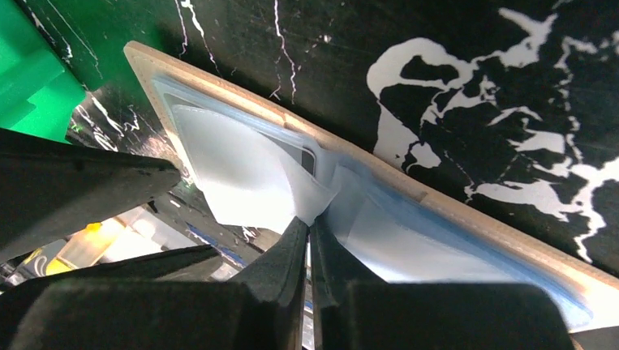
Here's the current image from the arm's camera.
What's farther from the viewpoint: pixel (376, 189) or pixel (181, 184)?
Answer: pixel (181, 184)
Looking at this photo, what's the depth of pixel (297, 237) in cm?
Answer: 11.1 cm
Does the camera see pixel (522, 135) from a shorter distance than pixel (86, 78)? Answer yes or no.
Answer: yes
Estimate how far from the lens pixel (337, 130) is. (Unit: cm)
Answer: 9.6 cm
Pixel (297, 237) and pixel (28, 49): distance in cm?
Answer: 15.3 cm
I'd like the distance from the camera to pixel (28, 49). (Unit: cm)
Answer: 15.8 cm
What's the spatial distance between pixel (86, 78) and pixel (522, 135) in cm?
Answer: 19.4 cm
